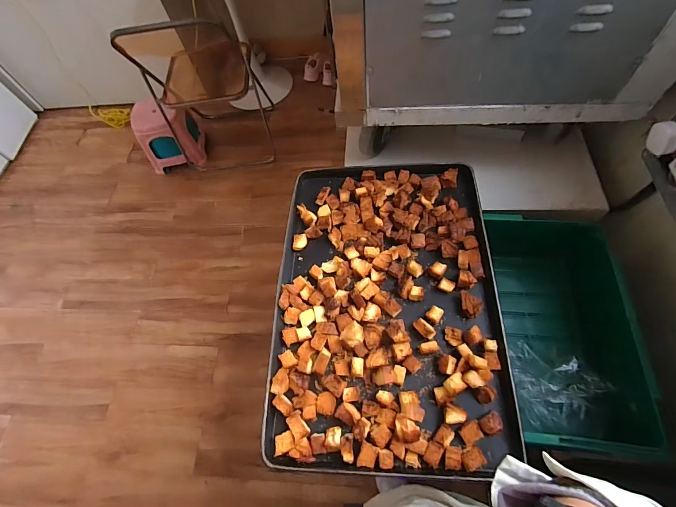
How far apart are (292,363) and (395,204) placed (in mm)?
385

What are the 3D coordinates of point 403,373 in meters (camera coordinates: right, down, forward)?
(0.112, 0.203, 0.573)

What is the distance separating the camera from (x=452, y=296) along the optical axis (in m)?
0.637

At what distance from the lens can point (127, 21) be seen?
167.7 centimetres

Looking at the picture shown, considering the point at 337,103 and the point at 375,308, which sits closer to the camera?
the point at 375,308

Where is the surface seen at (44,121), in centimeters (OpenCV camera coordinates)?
(-183.9, -83.0, 211.9)

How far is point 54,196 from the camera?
189.9 centimetres

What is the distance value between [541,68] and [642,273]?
49.1cm

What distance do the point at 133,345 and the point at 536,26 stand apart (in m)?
1.641

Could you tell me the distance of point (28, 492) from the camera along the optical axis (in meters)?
1.201

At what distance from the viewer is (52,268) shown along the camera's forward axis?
5.422ft

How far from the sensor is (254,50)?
6.680 feet

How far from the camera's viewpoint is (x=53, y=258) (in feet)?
5.454

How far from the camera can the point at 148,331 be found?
143.8 centimetres

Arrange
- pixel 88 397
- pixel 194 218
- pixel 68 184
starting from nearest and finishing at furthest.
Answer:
pixel 88 397, pixel 194 218, pixel 68 184

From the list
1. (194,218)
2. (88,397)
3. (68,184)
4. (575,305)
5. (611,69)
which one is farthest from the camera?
(68,184)

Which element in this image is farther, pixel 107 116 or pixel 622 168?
pixel 107 116

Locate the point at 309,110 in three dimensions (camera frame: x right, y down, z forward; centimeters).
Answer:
(-15.8, -79.5, 188.2)

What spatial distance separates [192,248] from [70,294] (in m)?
0.565

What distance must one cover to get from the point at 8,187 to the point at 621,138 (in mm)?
2774

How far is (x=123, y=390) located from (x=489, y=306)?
1.428 meters

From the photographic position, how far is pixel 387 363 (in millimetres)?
570

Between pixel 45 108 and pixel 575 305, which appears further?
pixel 45 108
